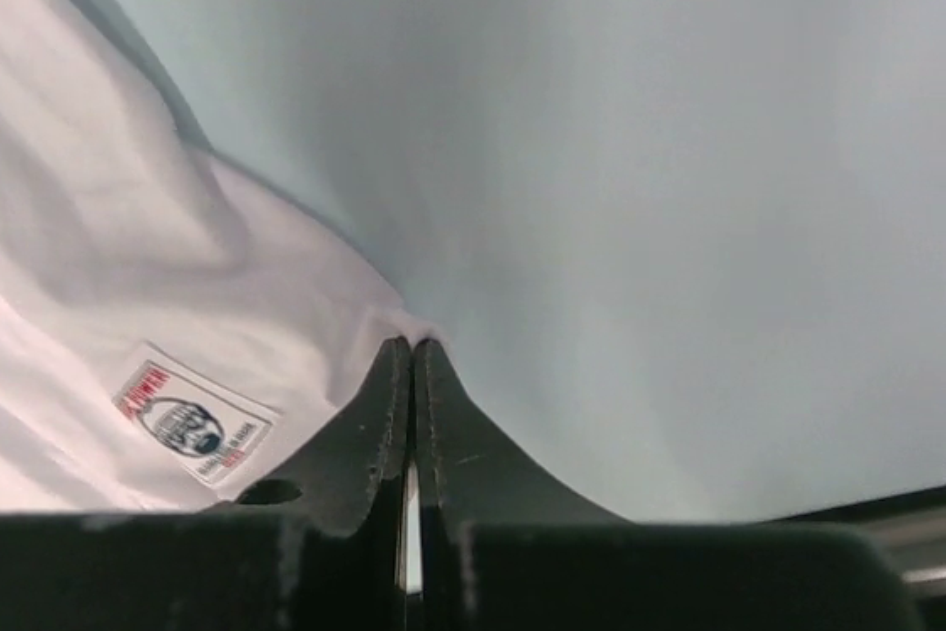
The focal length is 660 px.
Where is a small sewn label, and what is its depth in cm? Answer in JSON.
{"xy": [209, 426], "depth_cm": 17.1}
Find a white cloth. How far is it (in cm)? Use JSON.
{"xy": [48, 233], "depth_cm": 15.8}
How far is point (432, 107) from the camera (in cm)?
13.7
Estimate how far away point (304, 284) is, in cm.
15.8
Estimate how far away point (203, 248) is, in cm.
15.7
